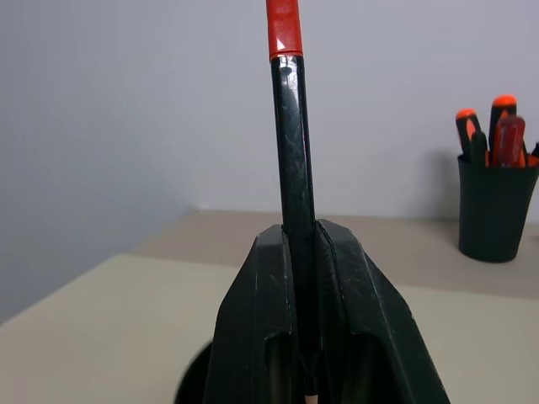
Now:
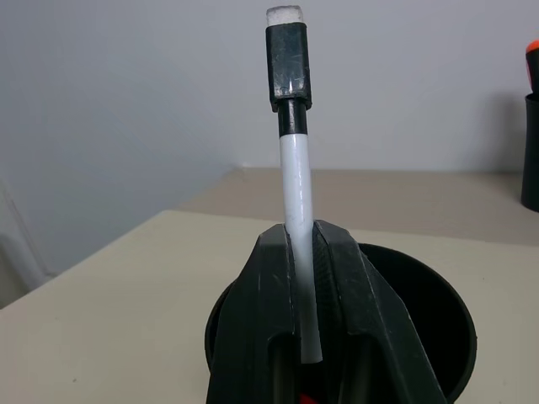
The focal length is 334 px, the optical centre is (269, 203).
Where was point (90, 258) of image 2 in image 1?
[31, 309]
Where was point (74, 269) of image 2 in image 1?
[11, 322]
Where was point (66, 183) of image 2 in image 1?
[4, 220]
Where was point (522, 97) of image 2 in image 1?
[455, 156]
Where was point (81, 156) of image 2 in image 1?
[25, 193]
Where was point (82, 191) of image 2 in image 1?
[23, 230]
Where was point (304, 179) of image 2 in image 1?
moved
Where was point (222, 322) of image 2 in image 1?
on the gripper
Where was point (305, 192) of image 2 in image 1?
moved
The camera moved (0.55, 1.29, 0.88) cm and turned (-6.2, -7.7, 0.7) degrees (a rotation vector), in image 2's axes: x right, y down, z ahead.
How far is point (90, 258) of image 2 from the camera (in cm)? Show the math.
In image 1: (31, 309)
Lens distortion: small
Corrected for the turn = (31, 309) rotated by (6.2, 7.7, -0.7) degrees = (99, 266)
Shift in x = 99 - 90 = 9 px, too small to triangulate
Estimated depth ≈ 41.9 cm
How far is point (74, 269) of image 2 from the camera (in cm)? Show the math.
In image 1: (11, 322)
Lens distortion: too large to triangulate
Estimated depth ≈ 39.6 cm
